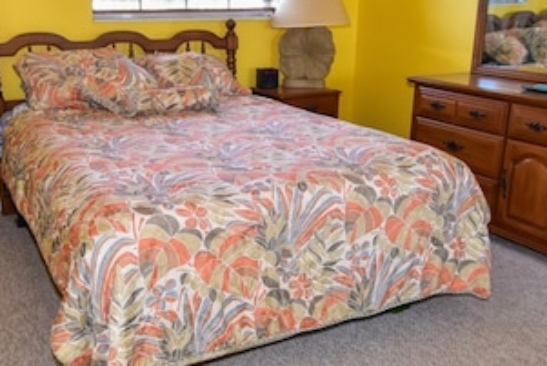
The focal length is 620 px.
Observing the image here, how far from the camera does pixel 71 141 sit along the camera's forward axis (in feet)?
8.38

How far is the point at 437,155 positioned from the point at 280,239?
795 mm

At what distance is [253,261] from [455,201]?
910 mm

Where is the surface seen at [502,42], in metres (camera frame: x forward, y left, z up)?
(3.61, -1.31, 0.81)

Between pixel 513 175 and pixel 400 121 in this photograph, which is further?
pixel 400 121

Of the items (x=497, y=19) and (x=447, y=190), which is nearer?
(x=447, y=190)

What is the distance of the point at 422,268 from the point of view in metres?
2.39

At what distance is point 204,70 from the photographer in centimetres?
346

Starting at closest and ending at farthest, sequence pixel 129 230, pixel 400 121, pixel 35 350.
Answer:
pixel 129 230 → pixel 35 350 → pixel 400 121

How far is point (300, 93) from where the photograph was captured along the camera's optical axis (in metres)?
4.03

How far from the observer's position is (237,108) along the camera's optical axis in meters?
3.30

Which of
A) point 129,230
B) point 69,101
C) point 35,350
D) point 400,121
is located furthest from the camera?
point 400,121

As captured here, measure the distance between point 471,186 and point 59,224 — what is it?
1.57m

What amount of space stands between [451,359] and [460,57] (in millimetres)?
2210

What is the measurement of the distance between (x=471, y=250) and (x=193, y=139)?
1.22 m

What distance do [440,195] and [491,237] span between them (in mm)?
1236

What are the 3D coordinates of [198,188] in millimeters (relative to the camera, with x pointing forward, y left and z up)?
(1990, 245, -17)

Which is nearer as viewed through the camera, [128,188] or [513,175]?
[128,188]

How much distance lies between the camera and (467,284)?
251 centimetres

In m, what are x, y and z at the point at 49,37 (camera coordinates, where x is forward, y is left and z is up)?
(3.51, 1.31, 0.85)

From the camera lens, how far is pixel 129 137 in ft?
8.64

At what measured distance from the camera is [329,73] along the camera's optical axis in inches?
183

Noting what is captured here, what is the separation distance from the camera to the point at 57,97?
311cm
